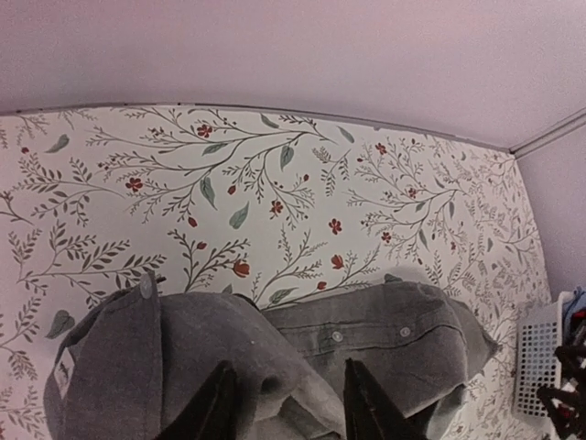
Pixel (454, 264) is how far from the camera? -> About 16.2 in.
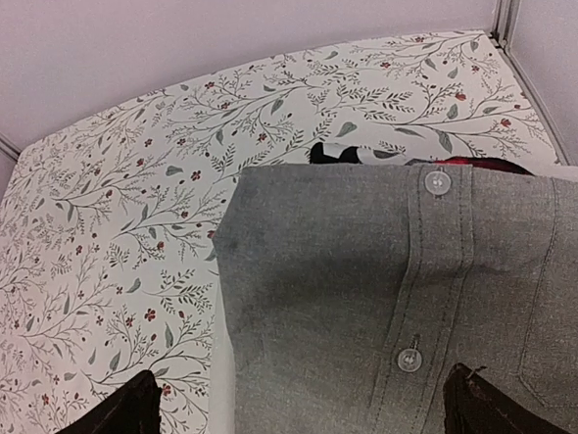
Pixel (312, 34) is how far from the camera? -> About 20.2 in.
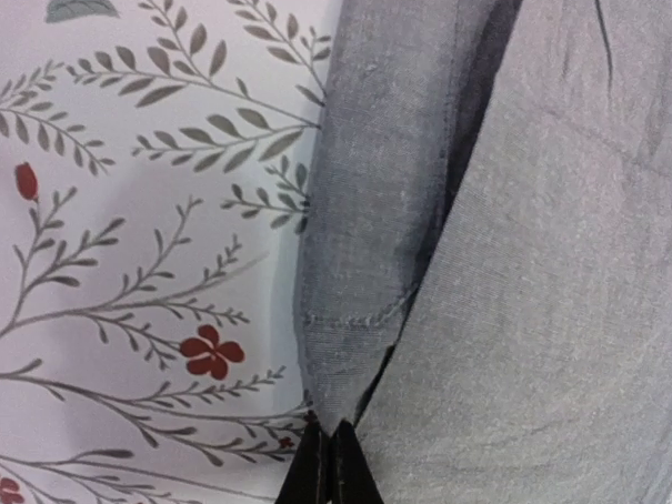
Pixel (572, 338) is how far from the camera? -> About 4.5 in.
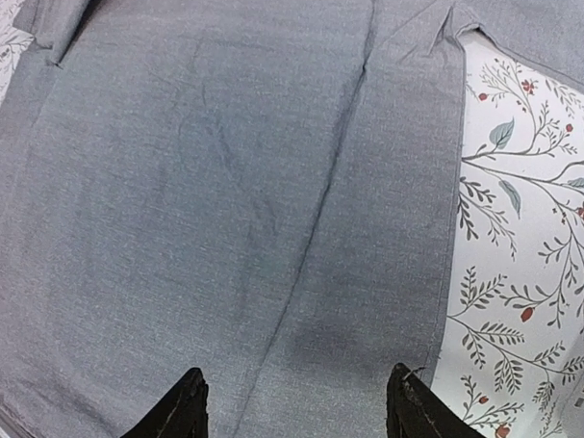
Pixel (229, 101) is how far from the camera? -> About 8.2 in.
